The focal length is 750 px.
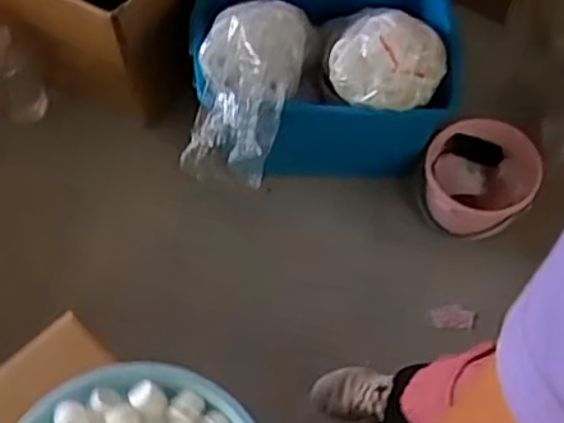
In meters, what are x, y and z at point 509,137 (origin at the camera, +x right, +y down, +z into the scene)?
(0.514, -0.164, 1.707)

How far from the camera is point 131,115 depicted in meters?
1.898

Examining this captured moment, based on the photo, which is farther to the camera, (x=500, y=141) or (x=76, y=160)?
(x=76, y=160)

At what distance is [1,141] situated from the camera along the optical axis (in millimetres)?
1897

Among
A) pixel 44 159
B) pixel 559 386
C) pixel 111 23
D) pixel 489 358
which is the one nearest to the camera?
pixel 559 386

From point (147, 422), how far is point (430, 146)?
938 mm

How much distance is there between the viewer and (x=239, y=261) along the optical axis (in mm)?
2173

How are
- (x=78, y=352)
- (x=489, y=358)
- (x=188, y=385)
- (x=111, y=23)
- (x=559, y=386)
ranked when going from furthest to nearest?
(x=111, y=23) → (x=78, y=352) → (x=188, y=385) → (x=489, y=358) → (x=559, y=386)

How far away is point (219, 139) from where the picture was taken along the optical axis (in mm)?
1346

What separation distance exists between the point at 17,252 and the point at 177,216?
0.445m

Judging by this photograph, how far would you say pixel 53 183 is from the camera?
1.992 metres

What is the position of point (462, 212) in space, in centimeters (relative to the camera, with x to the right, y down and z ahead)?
(36.9, 0.5, 153.1)

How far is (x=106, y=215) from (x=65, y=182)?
14.7 cm

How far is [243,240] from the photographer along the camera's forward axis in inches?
83.47

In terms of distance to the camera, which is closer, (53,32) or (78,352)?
(78,352)

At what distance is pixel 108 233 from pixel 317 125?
83.6cm

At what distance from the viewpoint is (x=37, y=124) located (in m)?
1.892

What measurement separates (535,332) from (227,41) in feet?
4.216

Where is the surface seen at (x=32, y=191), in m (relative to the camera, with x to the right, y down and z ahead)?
(-0.660, -0.051, 1.986)

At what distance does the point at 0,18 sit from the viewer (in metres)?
1.753

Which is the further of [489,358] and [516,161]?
[516,161]

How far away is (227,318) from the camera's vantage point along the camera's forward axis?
88.89 inches

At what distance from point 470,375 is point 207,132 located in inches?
27.95
